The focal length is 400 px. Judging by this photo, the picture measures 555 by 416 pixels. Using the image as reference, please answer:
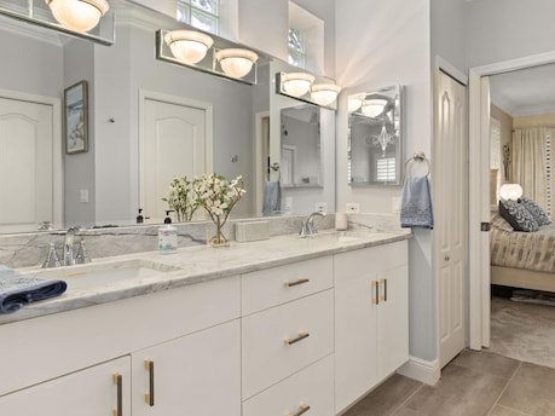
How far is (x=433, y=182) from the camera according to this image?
2.51 metres

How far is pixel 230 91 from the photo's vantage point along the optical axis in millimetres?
2278

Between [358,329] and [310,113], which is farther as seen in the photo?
[310,113]

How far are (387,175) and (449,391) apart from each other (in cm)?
138

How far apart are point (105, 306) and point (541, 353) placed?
3167 mm

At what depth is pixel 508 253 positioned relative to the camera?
14.1ft

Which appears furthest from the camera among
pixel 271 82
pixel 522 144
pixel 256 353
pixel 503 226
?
pixel 522 144

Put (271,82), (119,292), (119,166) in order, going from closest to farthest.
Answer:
(119,292), (119,166), (271,82)

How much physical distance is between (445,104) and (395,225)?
34.4 inches

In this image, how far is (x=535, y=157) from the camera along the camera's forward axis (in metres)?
6.92

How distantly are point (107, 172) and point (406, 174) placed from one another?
5.93ft

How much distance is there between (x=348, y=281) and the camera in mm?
1991

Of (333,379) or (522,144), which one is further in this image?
(522,144)

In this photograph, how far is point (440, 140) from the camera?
2.62m

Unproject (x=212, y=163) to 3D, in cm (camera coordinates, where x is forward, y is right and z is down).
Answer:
(216, -36, -24)

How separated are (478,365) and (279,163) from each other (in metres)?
1.95

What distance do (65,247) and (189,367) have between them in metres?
0.69

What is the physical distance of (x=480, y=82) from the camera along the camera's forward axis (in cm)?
301

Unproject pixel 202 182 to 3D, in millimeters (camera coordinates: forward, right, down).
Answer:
(2076, -394, -136)

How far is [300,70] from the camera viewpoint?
2.66m

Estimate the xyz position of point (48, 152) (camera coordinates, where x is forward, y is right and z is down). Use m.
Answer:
(1.57, -0.91, -0.22)

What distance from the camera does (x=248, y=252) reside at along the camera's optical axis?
182cm

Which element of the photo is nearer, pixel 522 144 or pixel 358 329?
pixel 358 329
